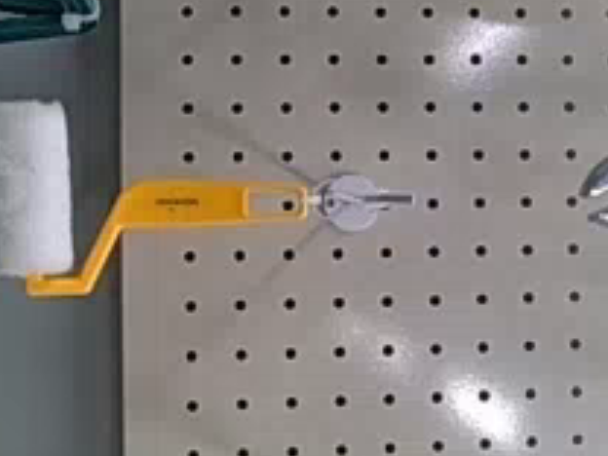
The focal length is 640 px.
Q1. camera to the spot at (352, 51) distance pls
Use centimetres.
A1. I'd estimate 38.2 centimetres.

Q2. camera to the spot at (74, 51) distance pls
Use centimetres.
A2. I'd estimate 39.1 centimetres.

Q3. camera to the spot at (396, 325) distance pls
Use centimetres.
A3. I'd estimate 37.9 centimetres.

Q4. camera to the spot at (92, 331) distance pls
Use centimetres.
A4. I'd estimate 38.7 centimetres.

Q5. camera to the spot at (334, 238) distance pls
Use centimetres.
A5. I'd estimate 37.7 centimetres.

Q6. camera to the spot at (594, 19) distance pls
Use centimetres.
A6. I'd estimate 39.8 centimetres.

